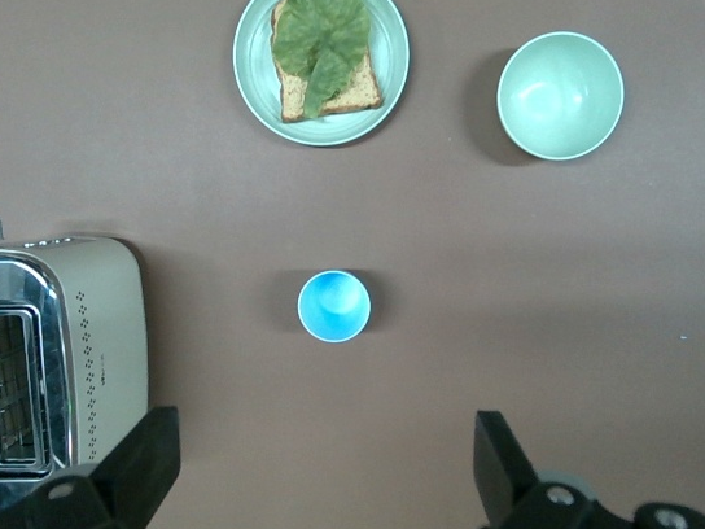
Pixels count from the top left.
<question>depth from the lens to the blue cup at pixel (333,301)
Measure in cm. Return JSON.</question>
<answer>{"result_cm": 61.5}</answer>
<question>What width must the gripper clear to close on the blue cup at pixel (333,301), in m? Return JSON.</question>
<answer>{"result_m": 0.083}</answer>
